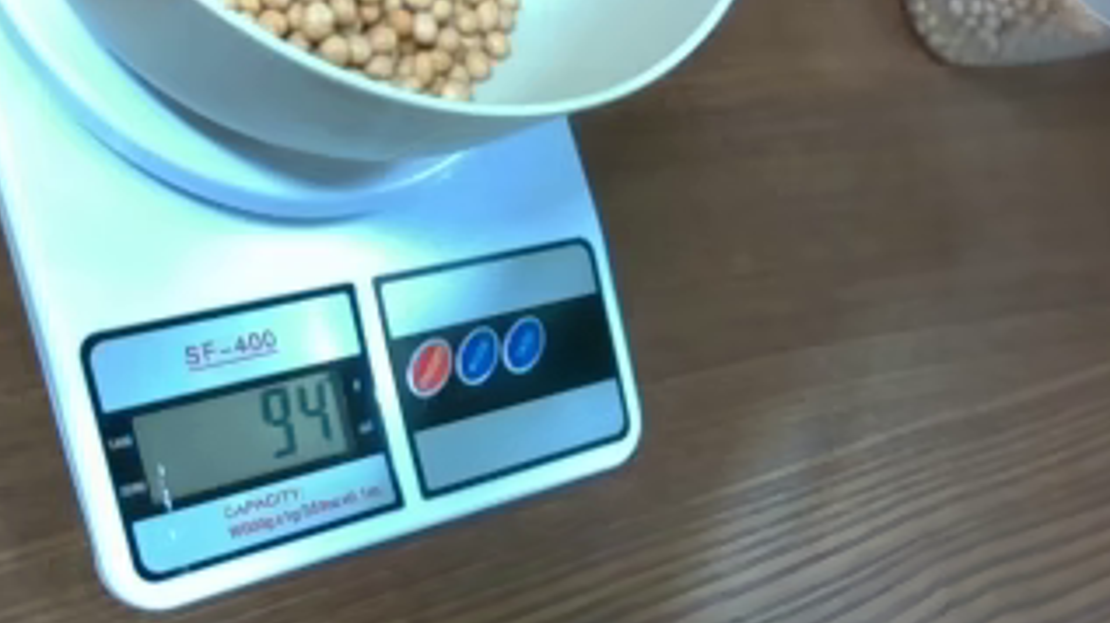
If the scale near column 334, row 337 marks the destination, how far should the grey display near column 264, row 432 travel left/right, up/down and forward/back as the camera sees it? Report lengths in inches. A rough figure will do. 1 inch right, then 1 inch up, then 0 inches forward.
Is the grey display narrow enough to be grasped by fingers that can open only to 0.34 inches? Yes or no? No.
